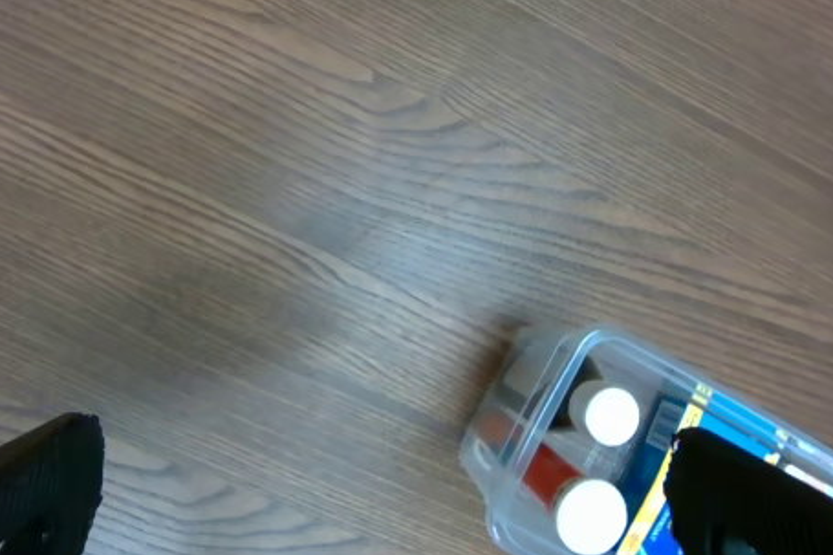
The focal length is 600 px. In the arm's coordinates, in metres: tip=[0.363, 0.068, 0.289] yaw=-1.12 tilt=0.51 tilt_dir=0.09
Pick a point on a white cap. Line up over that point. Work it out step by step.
White cap: at (590, 504)
Spot straight below the gripper: (295, 297)
Error right in the picture: about 0.129 m
Error up in the picture: about -0.086 m
Picture right, in the arm's axes = (cos(yaw), sin(yaw)) = (cos(-1.12), sin(-1.12)) = (0.436, -0.900)
Picture up, in the arm's axes = (-sin(yaw), cos(yaw)) = (0.900, 0.436)
Move = error right * picture right + error up * picture up = 0.129 * (0.436, -0.900) + (-0.086) * (0.900, 0.436) = (-0.021, -0.154) m
New position = tip + move = (0.363, 0.068) + (-0.021, -0.154) = (0.342, -0.086) m
Length of the move = sqrt((-0.021)^2 + (-0.154)^2) = 0.155 m
Lined up already (within 0.02 m)? 0.155 >= 0.02, so no
